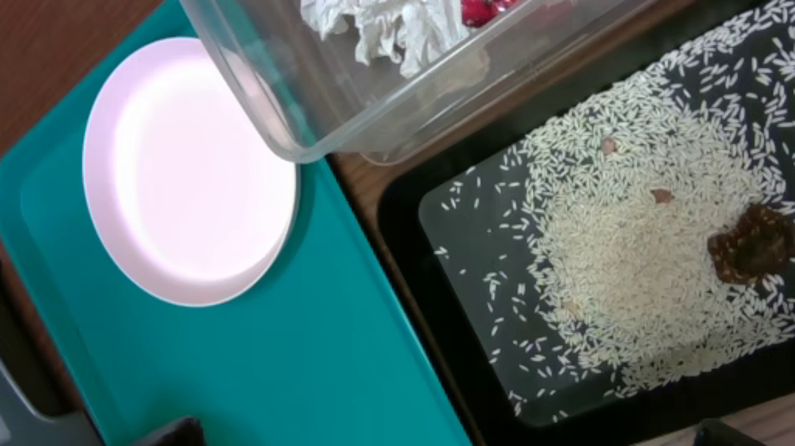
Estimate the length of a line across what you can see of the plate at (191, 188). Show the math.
Real size ~ 18.3 cm
Edges: (105, 84), (256, 282)
Apparent size = sqrt((256 - 105)**2 + (282 - 84)**2) = 249 px
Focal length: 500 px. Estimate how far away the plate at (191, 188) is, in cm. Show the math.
Depth = focal length * real size / apparent size = 500 * 18.3 / 249 = 36.7 cm
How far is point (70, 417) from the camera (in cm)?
43.8
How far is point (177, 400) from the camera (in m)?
0.405
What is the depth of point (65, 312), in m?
0.430
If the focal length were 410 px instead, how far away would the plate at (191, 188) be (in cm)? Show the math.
Depth = focal length * real size / apparent size = 410 * 18.3 / 249 = 30.1 cm
